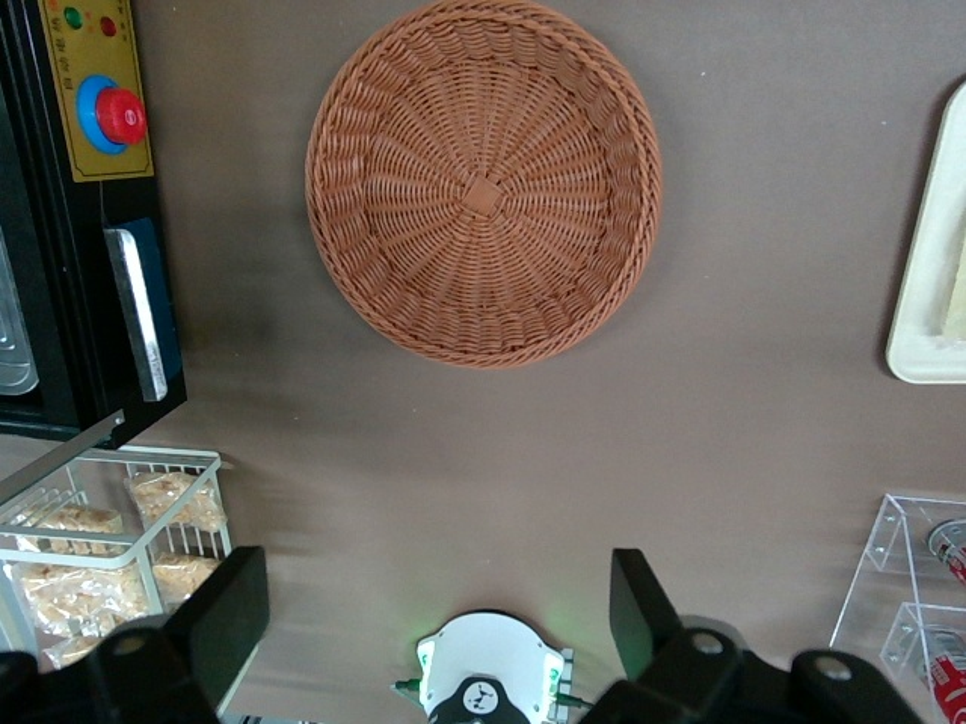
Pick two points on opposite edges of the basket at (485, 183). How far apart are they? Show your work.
Real span ≈ 28.8 cm
Opposite edges: (307, 184), (660, 184)
Apparent span = 660 - 307 = 353 px
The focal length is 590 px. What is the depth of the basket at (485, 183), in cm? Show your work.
Distance = focal length * real span / apparent span = 590 * 28.8 / 353 = 48.1 cm
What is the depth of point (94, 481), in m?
0.719
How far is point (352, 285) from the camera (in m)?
0.522
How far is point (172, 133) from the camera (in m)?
0.536
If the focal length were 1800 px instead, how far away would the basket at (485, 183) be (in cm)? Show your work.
Distance = focal length * real span / apparent span = 1800 * 28.8 / 353 = 146.9 cm
